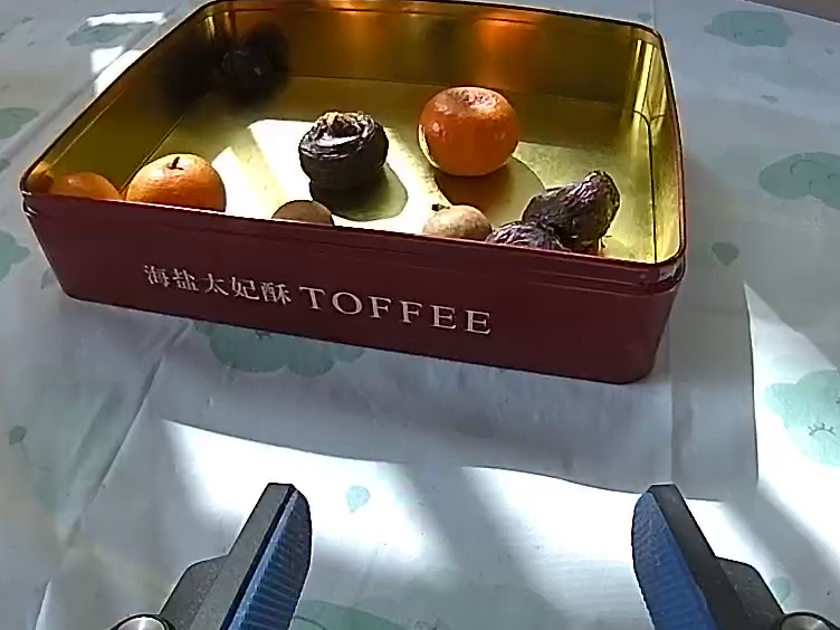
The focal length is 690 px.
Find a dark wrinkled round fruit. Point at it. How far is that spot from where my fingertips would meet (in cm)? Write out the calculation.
Where the fingertips would meet: pixel (476, 511), depth: about 12.9 cm
Dark wrinkled round fruit: pixel (346, 145), depth: about 27.1 cm
Ahead = object depth - fingertip depth = 27.1 - 12.9 = 14.2 cm
Right of the fingertips: about -5.1 cm
Down from the fingertips: about -10.8 cm
Total distance = sqrt(ahead^2 + right^2 + down^2) = sqrt(14.2^2 + (-5.1)^2 + (-10.8)^2) = 18.6 cm
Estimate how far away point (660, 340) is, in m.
0.234
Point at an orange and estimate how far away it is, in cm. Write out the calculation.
Position in the image: (464, 125)
Edges: (419, 131), (518, 131)
Apparent size = 518 - 419 = 99 px
Physical size: about 4.2 cm
Distance from the camera = focal length * physical size / apparent size = 690 * 4.2 / 99 = 29.3 cm
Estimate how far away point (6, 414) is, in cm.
20.4
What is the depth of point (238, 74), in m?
0.337
